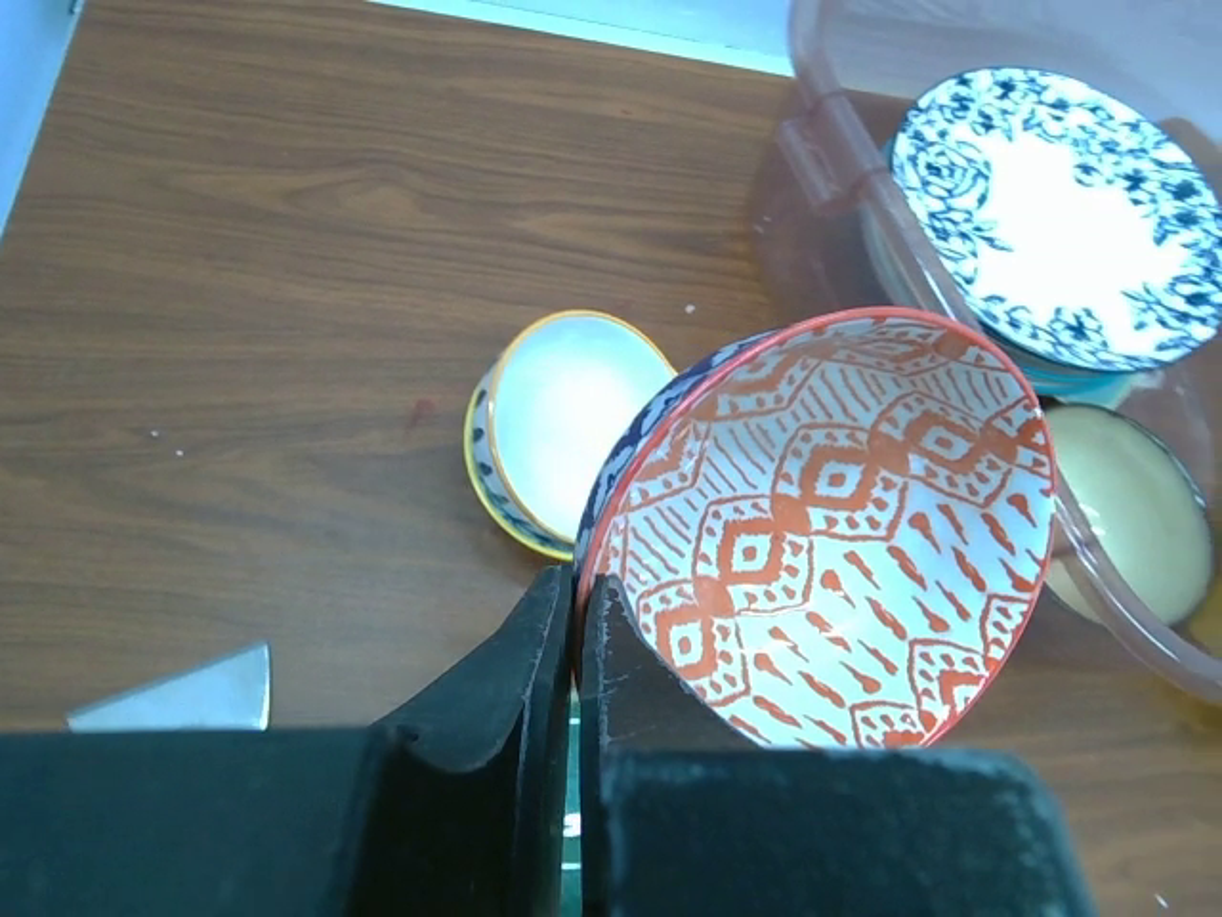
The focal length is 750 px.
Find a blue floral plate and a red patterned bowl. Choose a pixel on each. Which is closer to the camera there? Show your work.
Blue floral plate: pixel (1072, 220), depth ~ 45.4 cm
Red patterned bowl: pixel (821, 514), depth ~ 19.7 cm
Compare the depths: 19.7 < 45.4
Answer: red patterned bowl
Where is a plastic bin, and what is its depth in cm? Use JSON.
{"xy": [867, 56], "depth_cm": 44.5}
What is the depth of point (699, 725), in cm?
7.7
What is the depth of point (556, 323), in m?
0.347
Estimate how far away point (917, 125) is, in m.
0.447
